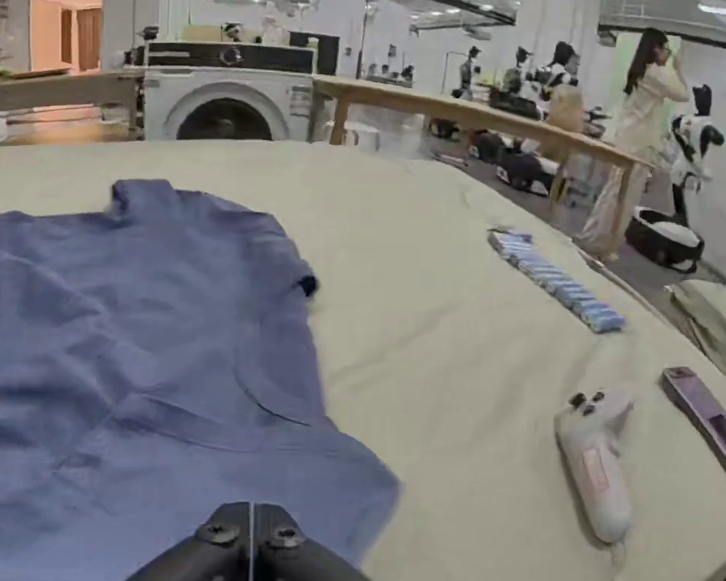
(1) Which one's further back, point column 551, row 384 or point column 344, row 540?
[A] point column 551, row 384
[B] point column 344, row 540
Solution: [A] point column 551, row 384
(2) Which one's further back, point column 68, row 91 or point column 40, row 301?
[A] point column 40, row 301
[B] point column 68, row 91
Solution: [B] point column 68, row 91
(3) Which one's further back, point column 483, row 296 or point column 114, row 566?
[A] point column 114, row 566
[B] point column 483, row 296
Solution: [B] point column 483, row 296
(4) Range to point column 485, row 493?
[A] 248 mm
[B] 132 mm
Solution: [A] 248 mm
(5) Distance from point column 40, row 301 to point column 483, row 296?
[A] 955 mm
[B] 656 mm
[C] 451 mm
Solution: [C] 451 mm
